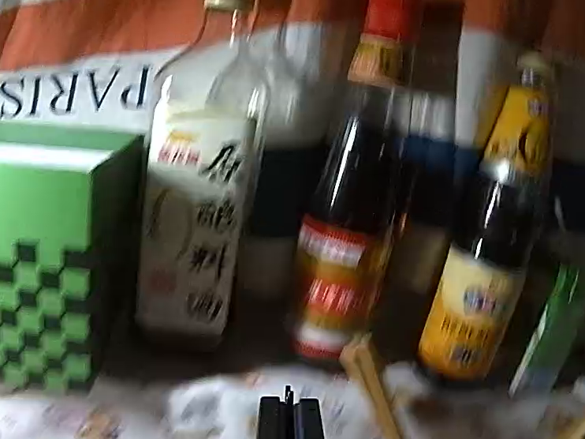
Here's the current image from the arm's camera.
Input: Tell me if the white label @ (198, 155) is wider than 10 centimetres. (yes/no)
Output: No.
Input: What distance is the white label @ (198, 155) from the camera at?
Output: Roughly 26.6 centimetres.
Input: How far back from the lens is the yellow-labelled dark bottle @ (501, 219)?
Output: Roughly 29.4 centimetres.
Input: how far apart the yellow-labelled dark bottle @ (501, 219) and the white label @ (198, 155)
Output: Roughly 19.6 centimetres.
